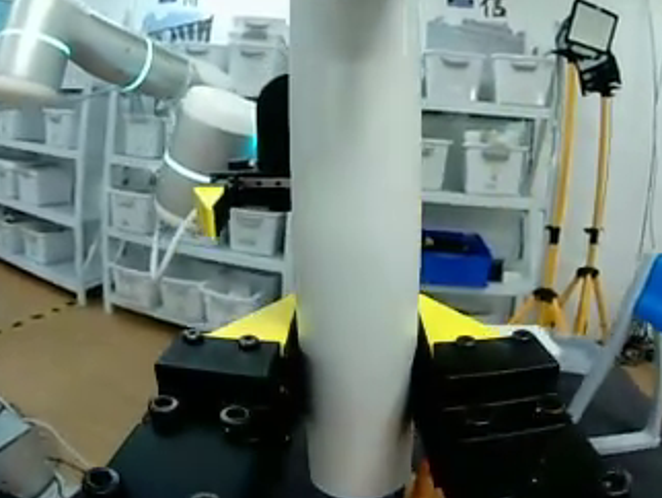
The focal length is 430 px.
Q: How far is the spot at [101, 295] from me, looking through this camera (metres)? Leave out the unit.
A: 2.67
Q: The spot at [83, 431] — depth (metres)? Leave out the unit.
A: 1.38
Q: The spot at [498, 25] — depth (metres)? Leave out the unit.
A: 2.15
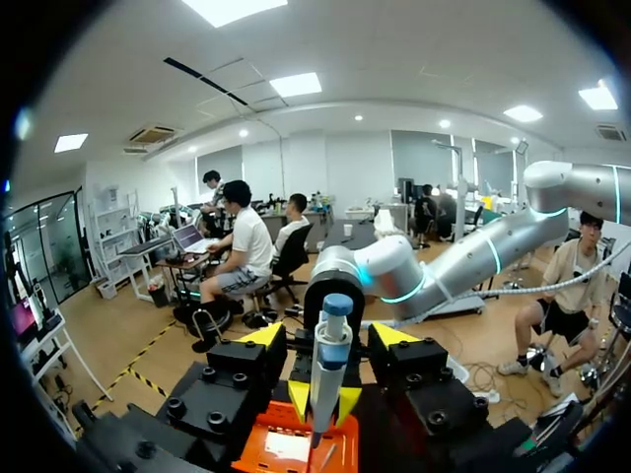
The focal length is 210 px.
Q: How far is the spot at [432, 136] from me, looking through this camera (metres)? Leave out the unit.
A: 4.23
Q: The spot at [259, 161] — depth (metres)? Leave out the unit.
A: 4.74
Q: The spot at [226, 109] — depth (metres)? Leave out the unit.
A: 2.52
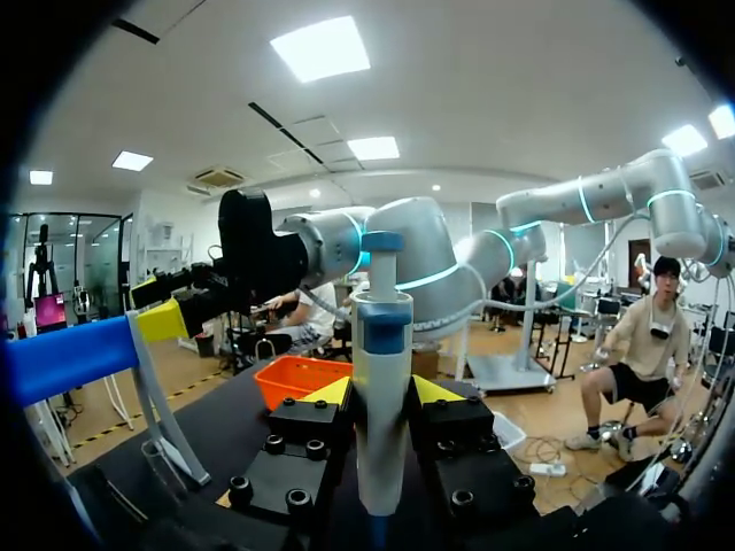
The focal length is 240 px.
Q: How far is the spot at [463, 359] from me, looking through this camera (metres)? Leave out the unit.
A: 1.74
Q: The spot at [216, 375] — depth (metres)? Leave out the unit.
A: 1.95
Q: The spot at [443, 164] — depth (metres)? Leave out the unit.
A: 3.32
